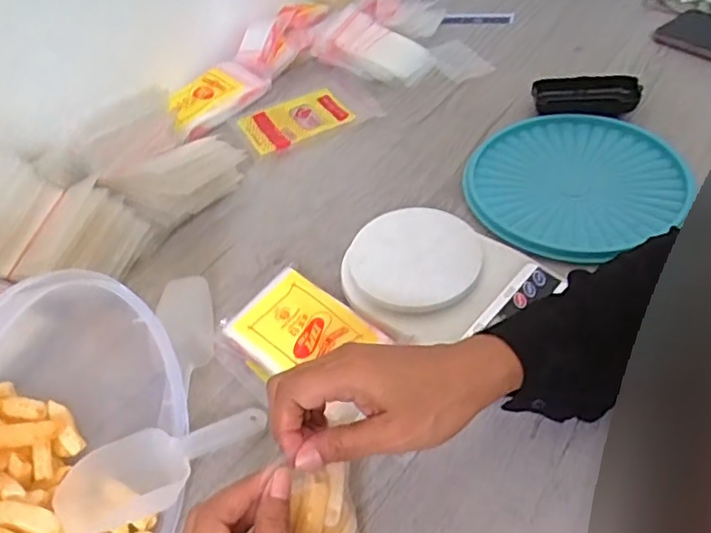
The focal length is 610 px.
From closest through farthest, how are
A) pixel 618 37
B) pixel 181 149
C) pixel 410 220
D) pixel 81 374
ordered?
pixel 81 374
pixel 410 220
pixel 181 149
pixel 618 37

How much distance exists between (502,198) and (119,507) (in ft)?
1.404

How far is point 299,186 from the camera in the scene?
0.660 meters

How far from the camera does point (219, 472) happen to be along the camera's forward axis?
1.502 ft

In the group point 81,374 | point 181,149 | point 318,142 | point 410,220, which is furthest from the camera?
point 318,142

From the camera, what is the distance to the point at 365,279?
1.674ft

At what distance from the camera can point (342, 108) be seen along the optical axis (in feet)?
2.407

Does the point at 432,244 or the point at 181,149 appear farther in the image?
the point at 181,149

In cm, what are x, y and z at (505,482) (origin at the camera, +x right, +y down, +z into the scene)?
(10.5, 15.1, 43.4)

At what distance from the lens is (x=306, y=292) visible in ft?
1.727

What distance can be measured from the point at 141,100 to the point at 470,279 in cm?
37.7

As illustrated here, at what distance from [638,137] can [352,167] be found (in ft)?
0.986

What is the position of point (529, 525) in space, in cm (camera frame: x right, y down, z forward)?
(11.5, 17.1, 40.9)

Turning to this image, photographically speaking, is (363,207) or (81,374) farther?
(363,207)

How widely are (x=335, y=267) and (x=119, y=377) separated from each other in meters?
0.212

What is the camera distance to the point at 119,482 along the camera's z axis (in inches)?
16.79

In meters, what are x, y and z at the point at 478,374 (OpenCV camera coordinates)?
(0.071, 0.062, 0.360)

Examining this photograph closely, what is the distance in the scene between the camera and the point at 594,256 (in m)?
0.543

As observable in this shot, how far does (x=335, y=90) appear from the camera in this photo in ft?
2.555

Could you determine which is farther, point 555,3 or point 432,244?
point 555,3

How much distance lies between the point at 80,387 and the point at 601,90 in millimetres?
610

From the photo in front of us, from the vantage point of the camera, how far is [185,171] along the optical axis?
0.613 metres

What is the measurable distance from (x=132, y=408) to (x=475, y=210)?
14.14 inches
